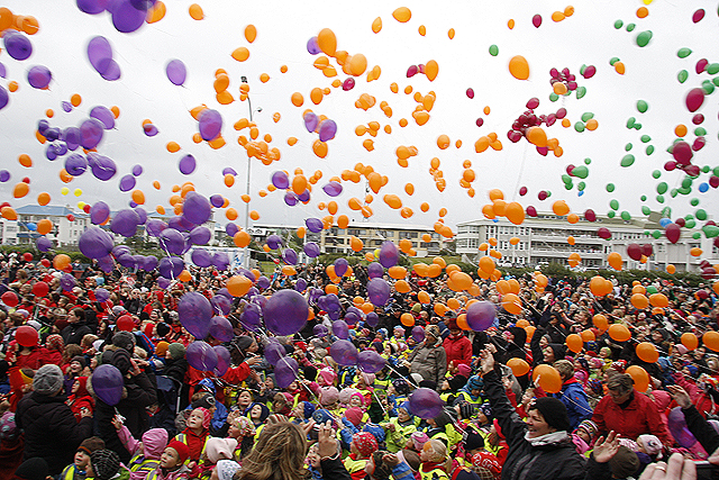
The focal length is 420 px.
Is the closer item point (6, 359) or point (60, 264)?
point (6, 359)

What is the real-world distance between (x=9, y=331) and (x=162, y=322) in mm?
1618

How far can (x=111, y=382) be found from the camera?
3100mm

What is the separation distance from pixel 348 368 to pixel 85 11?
4.28m

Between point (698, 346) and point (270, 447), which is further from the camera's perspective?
point (698, 346)

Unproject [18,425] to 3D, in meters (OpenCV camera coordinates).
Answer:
(-2.39, 1.30, 2.96)

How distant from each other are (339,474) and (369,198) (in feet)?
18.0

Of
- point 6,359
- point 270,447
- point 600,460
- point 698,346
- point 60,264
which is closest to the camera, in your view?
point 270,447

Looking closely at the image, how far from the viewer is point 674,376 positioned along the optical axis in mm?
4465

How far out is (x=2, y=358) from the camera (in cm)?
412

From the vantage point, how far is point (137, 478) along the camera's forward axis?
2807 mm

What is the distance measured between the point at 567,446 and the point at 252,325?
3405mm

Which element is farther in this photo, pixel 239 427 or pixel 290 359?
pixel 290 359

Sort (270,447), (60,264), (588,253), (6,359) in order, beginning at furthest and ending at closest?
(588,253) → (60,264) → (6,359) → (270,447)

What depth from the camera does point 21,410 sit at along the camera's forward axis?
2.91 metres

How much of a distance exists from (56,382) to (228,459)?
1322mm

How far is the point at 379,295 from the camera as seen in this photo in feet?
17.9

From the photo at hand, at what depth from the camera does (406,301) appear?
859 cm

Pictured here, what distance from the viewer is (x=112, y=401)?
3084 millimetres

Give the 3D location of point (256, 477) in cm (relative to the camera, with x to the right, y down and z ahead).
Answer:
(-42, 98, 173)

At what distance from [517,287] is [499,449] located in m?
3.07

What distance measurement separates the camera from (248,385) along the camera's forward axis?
4289 mm

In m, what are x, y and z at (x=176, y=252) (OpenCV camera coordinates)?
(-2.20, 0.15, 5.09)
